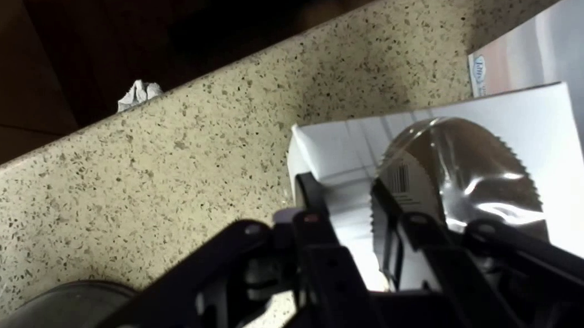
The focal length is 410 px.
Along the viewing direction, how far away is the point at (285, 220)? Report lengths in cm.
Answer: approximately 14.3 cm
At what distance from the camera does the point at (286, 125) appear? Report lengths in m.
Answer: approximately 0.329 m
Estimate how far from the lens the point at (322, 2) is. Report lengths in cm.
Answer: approximately 117.3 cm
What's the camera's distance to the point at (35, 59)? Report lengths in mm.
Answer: approximately 981 mm
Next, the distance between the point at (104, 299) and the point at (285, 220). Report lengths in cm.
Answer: approximately 21.2 cm
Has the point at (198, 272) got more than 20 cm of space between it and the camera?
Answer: nope
